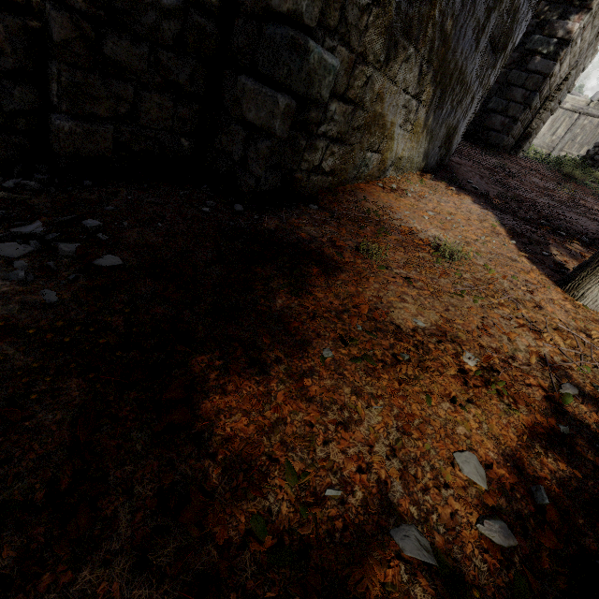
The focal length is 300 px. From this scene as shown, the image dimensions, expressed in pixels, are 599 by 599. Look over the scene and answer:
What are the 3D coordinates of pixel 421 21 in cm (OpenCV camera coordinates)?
(144, -328, 353)

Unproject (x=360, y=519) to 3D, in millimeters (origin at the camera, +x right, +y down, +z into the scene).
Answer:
(238, 855, 1162)

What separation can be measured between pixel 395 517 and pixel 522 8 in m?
7.97

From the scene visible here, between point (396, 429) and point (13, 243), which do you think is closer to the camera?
point (396, 429)

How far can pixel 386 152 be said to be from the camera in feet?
15.7

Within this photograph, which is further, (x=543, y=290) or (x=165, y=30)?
(x=543, y=290)

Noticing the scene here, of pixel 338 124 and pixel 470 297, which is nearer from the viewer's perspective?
pixel 470 297

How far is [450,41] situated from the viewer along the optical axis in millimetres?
4219

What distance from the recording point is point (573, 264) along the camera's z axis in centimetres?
405

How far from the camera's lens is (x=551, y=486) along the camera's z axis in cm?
141

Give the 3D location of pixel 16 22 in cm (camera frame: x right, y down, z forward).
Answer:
(-211, -206, 223)

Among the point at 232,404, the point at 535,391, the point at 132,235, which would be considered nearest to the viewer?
the point at 232,404

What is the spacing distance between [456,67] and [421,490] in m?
6.04

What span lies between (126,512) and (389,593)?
0.95 m

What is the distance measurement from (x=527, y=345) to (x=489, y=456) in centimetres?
110

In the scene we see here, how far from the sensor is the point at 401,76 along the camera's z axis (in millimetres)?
3914

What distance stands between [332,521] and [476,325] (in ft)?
5.87

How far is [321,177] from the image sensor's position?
13.0 ft

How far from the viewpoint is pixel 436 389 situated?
68.0 inches

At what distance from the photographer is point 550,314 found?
2701 millimetres

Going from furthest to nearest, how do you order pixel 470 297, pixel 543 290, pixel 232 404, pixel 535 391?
pixel 543 290 > pixel 470 297 > pixel 535 391 > pixel 232 404

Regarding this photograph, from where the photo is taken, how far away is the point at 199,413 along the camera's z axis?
52.7 inches

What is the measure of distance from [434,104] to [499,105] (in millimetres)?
7325
